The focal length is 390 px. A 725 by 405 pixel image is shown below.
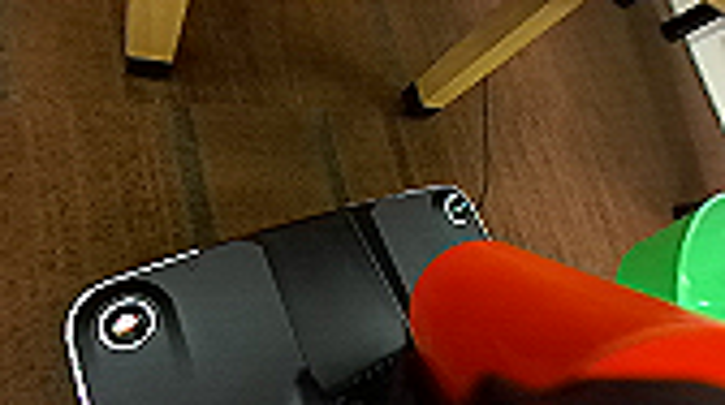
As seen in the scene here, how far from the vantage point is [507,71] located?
59.39 inches

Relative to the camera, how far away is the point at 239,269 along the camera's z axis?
52.6 cm

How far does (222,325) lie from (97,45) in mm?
627

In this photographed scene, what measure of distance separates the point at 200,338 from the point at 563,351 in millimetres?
483

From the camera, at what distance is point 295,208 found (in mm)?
906

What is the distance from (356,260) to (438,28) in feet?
3.384

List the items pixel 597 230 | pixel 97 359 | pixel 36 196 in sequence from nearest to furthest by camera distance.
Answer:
pixel 97 359
pixel 36 196
pixel 597 230

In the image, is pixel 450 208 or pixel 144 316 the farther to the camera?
pixel 450 208

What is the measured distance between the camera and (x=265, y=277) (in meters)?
0.540

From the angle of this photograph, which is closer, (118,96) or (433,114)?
(118,96)

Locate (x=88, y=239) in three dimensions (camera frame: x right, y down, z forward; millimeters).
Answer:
(-465, 62, 664)

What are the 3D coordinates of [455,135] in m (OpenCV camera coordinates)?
(0.299, -0.216, 1.259)

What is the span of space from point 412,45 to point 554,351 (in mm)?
1291

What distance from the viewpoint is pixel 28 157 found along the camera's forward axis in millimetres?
663

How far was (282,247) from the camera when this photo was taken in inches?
22.86

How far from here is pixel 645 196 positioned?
1754 mm

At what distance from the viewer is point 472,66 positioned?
97.7 cm

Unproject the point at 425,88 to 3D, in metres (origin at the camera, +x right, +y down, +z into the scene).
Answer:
(0.178, -0.325, 1.110)

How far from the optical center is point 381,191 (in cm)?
105.3

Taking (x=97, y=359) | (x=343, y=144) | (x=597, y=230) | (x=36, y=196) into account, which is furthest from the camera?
(x=597, y=230)

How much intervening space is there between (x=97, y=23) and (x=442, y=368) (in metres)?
0.936

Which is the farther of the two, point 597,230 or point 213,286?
point 597,230

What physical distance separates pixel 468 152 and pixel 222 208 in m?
0.803
